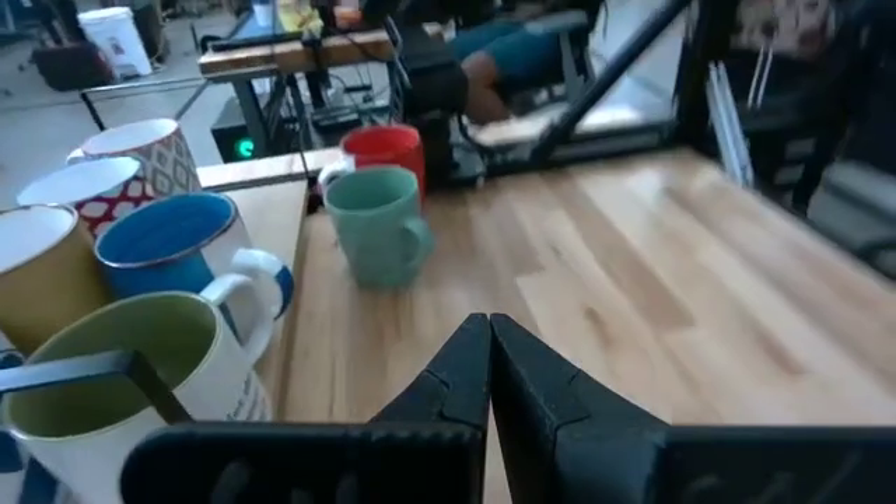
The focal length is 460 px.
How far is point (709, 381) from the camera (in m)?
0.337
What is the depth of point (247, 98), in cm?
154.1
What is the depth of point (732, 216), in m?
0.501
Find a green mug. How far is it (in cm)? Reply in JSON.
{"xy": [381, 242], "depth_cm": 40.9}
